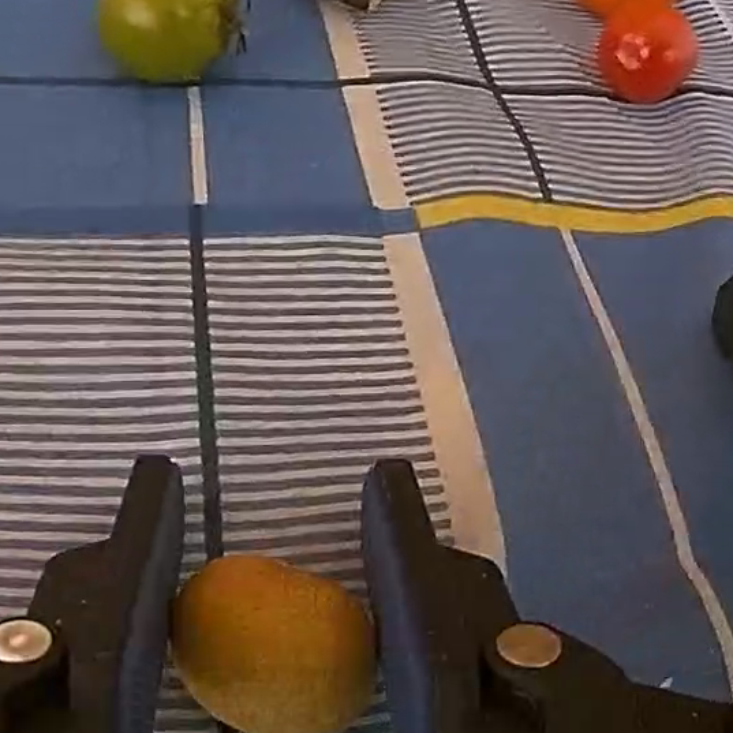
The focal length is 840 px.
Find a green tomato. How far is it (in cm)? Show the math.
Location: (169, 12)
Edge pixels: (97, 15), (242, 15)
Span in pixels = 242 - 97 = 145 px
True span ≈ 3.3 cm
Depth = focal length · true span / span in pixels = 840 · 3.3 / 145 = 19.1 cm
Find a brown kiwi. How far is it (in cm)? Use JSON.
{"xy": [272, 647], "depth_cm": 9.5}
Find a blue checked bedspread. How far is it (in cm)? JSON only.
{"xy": [30, 351], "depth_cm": 14.2}
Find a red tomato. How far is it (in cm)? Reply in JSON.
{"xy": [647, 51], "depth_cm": 19.8}
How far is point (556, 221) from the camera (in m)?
0.18
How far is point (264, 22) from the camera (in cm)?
21.3
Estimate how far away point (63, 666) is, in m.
0.07
